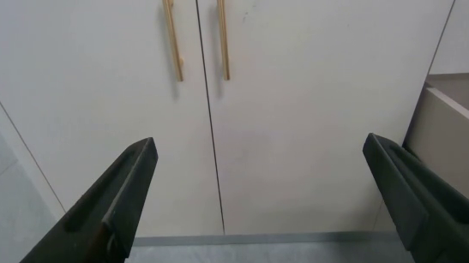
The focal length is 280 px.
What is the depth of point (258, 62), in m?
0.480
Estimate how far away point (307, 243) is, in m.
0.876
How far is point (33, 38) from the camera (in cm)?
44.5
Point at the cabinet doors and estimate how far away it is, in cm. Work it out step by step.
Location: (310, 111)
Endpoints: (212, 116), (411, 116)
Size in the image = 411 - 212 = 199 px
Physical size ≈ 39.8 cm
Depth = focal length · physical size / size in the image = 280 · 39.8 / 199 = 56.0 cm
